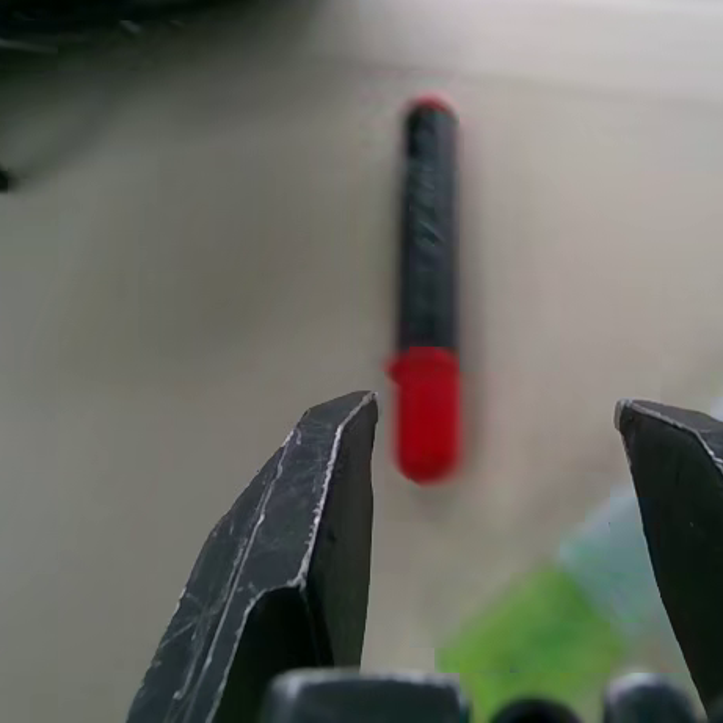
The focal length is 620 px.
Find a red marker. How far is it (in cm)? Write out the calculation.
Pixel: (422, 369)
Endpoints: (400, 290), (455, 289)
Size in pixels = √((455 − 400)² + (290 − 289)²) = 55 px
Real size ≈ 1.5 cm
Distance from the camera = focal length × real size ÷ size in pixels = 620 × 1.5 ÷ 55 = 16.9 cm
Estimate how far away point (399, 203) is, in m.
0.19
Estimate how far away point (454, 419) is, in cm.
15.6
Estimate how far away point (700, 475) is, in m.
0.07
